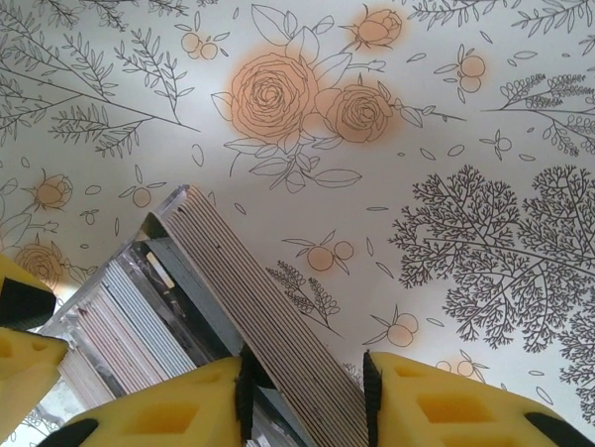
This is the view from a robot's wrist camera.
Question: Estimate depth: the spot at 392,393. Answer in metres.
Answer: Roughly 0.069 metres

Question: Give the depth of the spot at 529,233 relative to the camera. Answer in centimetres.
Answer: Roughly 16.1 centimetres

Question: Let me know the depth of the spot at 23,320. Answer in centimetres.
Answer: Roughly 16.2 centimetres

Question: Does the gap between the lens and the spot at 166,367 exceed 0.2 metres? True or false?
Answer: False

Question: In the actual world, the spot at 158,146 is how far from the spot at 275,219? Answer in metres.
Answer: Roughly 0.067 metres

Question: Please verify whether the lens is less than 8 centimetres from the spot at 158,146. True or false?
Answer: False

